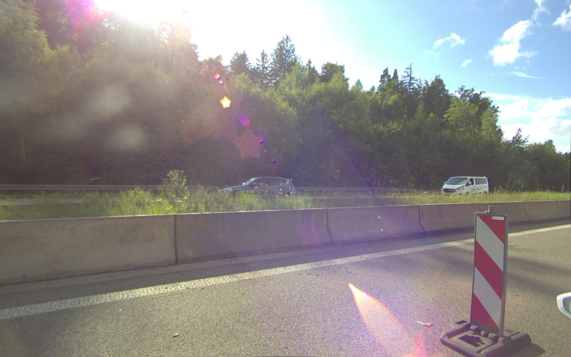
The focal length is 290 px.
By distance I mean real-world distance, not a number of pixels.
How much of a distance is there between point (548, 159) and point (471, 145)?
31.3 m

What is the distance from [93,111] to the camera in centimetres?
2313

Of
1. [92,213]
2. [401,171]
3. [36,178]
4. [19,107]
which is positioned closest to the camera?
[92,213]

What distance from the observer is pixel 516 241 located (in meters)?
7.57

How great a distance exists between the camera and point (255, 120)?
29.0m

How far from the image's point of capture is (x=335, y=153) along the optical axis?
112 ft

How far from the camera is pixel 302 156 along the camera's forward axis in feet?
113

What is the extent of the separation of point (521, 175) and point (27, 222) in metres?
81.9

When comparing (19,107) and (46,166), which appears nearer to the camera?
(19,107)

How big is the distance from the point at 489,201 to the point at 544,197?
19.1ft

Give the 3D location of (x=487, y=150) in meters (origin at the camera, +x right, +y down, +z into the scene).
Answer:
(34.95, -5.13, 51.15)

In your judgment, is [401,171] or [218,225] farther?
[401,171]

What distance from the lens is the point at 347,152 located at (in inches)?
1515

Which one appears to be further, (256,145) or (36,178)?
(256,145)

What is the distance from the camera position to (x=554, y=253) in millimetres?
6390

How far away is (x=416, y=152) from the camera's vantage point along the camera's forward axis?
43.9 m

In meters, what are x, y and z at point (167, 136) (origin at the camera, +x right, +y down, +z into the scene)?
(-10.20, -3.63, 24.92)

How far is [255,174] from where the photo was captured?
29726mm

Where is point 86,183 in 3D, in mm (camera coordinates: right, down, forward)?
(-13461, 196, 19590)

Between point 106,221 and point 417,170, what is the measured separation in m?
44.4

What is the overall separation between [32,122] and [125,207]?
21.0m

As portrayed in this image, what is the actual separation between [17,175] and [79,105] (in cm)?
646

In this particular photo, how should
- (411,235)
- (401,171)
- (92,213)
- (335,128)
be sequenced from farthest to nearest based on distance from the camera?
(401,171), (335,128), (411,235), (92,213)
